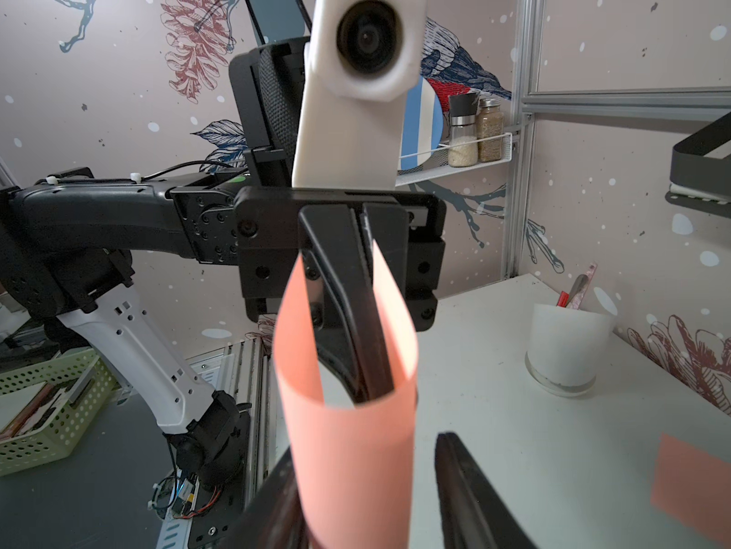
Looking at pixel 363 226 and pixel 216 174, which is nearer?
pixel 363 226

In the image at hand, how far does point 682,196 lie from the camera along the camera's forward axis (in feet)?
1.150

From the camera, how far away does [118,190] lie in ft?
0.832

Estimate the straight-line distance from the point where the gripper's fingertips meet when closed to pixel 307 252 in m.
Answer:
0.073

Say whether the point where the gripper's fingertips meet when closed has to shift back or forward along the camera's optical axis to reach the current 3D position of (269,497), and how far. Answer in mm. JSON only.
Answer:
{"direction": "back", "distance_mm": 26}

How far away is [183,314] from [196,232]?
592 mm

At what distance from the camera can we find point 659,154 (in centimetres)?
49.3

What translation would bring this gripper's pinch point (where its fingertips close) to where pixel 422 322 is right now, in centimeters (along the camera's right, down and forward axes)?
(2.8, -2.5, 7.3)

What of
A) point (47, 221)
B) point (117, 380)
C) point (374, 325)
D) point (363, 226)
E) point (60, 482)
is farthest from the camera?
point (117, 380)

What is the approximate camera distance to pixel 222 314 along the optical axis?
76.4 cm

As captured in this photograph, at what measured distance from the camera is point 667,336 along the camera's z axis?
1.794 feet

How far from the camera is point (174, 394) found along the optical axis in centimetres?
41.6

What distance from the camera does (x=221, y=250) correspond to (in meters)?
0.241

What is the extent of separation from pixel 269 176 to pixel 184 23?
52.0 cm

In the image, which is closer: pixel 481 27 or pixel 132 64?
pixel 132 64

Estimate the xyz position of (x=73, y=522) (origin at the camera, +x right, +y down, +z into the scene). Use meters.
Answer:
(-0.456, 0.361, 0.497)

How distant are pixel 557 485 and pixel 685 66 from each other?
1.944ft

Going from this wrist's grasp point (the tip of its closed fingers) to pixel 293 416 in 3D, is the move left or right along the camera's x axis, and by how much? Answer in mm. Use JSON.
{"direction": "left", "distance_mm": 18}

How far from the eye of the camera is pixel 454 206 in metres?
0.793

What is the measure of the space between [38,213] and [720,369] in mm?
902

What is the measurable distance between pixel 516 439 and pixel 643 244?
1.342 ft

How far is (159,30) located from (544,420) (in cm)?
88.4

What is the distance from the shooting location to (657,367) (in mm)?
549

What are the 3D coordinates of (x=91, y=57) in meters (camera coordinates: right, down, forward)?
(-0.447, -0.329, 0.511)

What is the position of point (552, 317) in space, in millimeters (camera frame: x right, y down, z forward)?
(297, 63, 479)

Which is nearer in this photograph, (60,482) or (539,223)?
(60,482)

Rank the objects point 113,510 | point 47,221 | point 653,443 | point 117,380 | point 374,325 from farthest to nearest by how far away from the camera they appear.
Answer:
point 117,380, point 113,510, point 653,443, point 47,221, point 374,325
